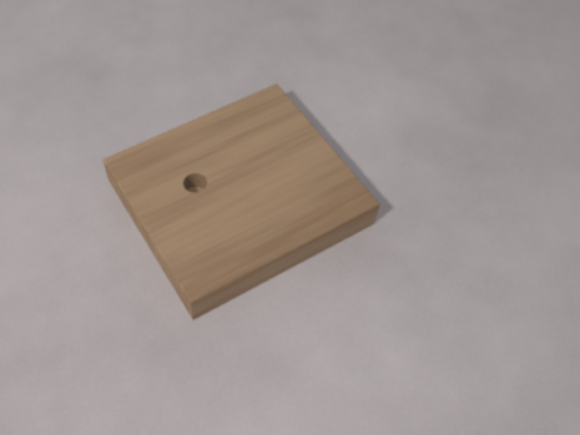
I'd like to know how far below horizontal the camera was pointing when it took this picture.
56°.
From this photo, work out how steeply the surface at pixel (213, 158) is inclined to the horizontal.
0°.
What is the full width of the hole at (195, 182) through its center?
1 cm.
